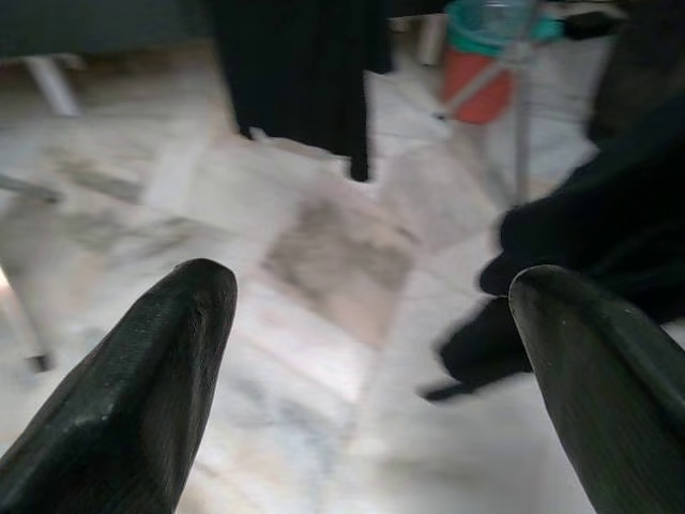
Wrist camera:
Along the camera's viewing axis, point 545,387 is 9 cm out.
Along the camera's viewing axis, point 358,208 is 106 cm out.
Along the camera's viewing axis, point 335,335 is 87 cm out.
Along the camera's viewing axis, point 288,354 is 84 cm out.
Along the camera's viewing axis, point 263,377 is 81 cm out.
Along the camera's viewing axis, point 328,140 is 82 cm out.
